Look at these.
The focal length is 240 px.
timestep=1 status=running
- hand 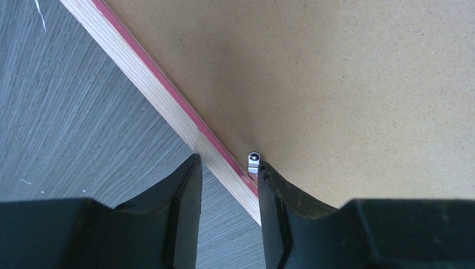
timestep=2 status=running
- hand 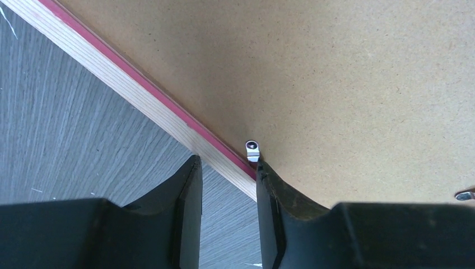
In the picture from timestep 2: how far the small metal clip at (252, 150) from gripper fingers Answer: about 0.016 metres
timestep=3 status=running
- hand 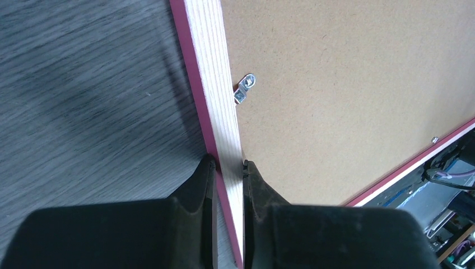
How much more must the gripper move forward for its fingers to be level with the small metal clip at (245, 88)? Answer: about 0.028 metres
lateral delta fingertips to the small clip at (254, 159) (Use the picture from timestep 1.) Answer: right 0.013 metres
